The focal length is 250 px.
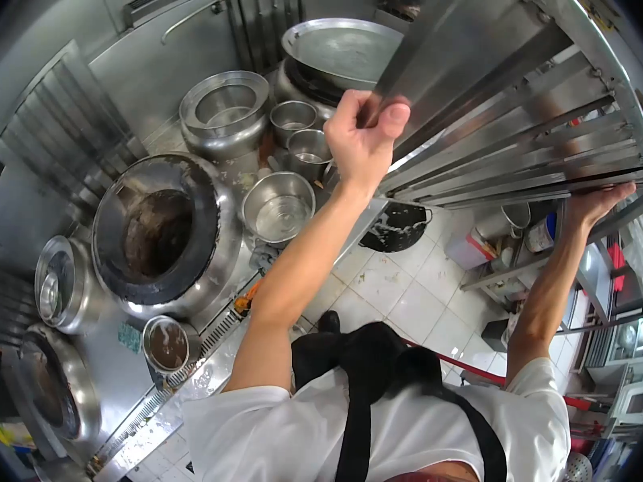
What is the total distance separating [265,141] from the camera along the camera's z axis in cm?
78.1

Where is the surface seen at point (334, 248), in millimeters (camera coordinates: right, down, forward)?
(16, 9, 312)

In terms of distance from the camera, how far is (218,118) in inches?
34.90

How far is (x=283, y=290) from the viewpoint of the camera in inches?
12.57

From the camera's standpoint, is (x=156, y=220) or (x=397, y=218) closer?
(x=156, y=220)

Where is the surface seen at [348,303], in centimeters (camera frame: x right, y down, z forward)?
(16.2, 37.0, 144.7)

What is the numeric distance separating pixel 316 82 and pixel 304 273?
0.731 m

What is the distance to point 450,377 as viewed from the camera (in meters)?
1.327

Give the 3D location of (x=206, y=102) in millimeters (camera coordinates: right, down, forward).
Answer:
(-464, -563, 822)

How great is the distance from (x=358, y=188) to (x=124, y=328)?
2.688ft

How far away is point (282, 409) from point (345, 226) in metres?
0.215

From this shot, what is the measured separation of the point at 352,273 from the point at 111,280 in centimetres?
124.5

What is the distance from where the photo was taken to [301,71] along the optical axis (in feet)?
2.530

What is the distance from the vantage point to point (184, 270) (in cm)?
56.3

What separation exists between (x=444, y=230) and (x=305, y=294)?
1584 mm

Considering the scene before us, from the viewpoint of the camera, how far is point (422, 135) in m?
0.223

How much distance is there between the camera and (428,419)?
0.192 meters

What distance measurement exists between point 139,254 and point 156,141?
0.485 metres

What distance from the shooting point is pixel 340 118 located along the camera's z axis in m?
0.229
